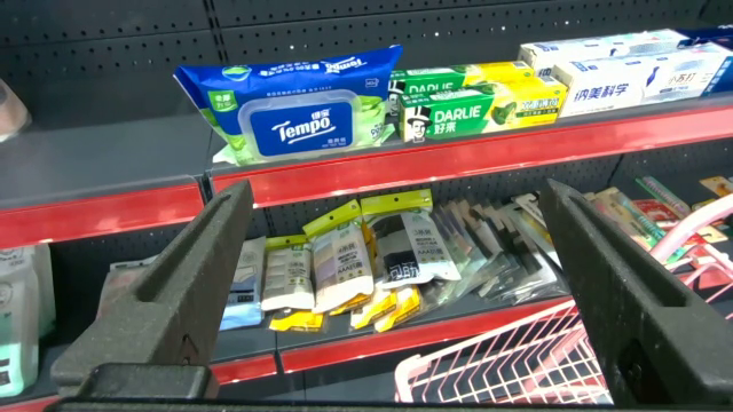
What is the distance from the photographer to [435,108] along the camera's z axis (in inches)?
16.94

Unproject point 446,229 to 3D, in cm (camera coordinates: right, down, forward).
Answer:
(20.5, 6.1, 96.8)

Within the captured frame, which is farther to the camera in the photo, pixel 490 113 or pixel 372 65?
pixel 490 113

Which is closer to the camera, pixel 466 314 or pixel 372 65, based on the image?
pixel 372 65

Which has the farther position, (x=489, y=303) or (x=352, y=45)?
(x=489, y=303)

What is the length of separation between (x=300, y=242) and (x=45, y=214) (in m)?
0.49

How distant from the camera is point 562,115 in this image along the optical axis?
51.3cm

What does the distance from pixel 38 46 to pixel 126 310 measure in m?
0.66

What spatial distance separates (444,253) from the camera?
0.86 metres

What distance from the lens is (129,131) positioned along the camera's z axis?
46.9 cm

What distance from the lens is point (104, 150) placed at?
0.44 metres

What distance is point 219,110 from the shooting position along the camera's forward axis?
350 millimetres

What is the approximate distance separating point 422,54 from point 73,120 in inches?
20.64

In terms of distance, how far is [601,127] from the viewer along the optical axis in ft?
1.72

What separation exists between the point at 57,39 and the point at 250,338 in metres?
0.59

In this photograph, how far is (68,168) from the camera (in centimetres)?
42.1

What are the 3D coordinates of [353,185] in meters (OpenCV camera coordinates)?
(-0.015, -0.024, 0.452)
